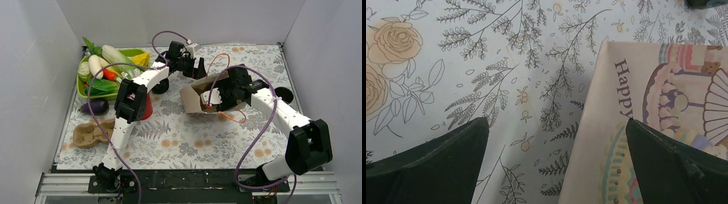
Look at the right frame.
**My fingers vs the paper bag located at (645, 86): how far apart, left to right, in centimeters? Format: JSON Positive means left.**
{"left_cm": -5.8}

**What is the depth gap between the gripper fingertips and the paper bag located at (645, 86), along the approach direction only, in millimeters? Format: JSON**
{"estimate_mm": 26}

